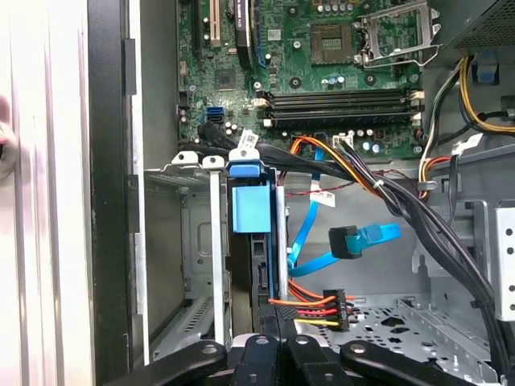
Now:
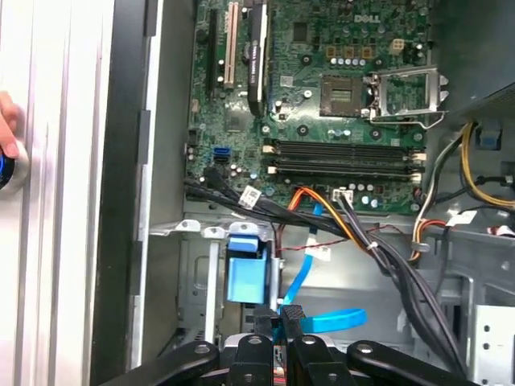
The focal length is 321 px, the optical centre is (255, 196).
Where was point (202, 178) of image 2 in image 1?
[197, 140]
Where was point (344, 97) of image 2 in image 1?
[335, 45]
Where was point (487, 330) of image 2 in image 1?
[509, 233]
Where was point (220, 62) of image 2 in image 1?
[205, 20]
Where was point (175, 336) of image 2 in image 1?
[183, 307]
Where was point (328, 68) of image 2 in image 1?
[315, 17]
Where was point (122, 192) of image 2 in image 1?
[112, 123]
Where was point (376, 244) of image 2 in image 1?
[382, 182]
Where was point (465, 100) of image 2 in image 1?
[459, 27]
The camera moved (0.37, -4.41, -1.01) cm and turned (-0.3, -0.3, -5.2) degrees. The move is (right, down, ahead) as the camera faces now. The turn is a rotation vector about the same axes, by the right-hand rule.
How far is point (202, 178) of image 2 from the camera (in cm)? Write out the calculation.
Match in image 1: (197, 140)
Lens distortion: small
With the camera's turn undone = (197, 140) rotated by (0.3, 0.3, 5.2) degrees = (204, 133)
Shift in y = 133 − 178 = -45 px
Pixels from centre = 133 − 196 = -63 px
Depth = (focal length × move down − pixels from centre × move ahead) / shift = (321 × (-4.41) − (-63) × (-1.01)) / (-45) = (-1415.61 − 63.63) / (-45) = -1479.24 / (-45) = 32.9 cm
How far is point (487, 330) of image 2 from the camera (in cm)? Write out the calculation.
Match in image 1: (509, 233)
Lens distortion: small
With the camera's turn undone = (509, 233) rotated by (0.3, 0.3, 5.2) degrees = (507, 254)
Shift in y = 254 − 330 = -76 px
Pixels from centre = 254 − 196 = 58 px
Depth = (focal length × move down − pixels from centre × move ahead) / shift = (321 × (-4.41) − 58 × (-1.01)) / (-76) = (-1415.61 − (-58.58)) / (-76) = -1357.03 / (-76) = 17.9 cm
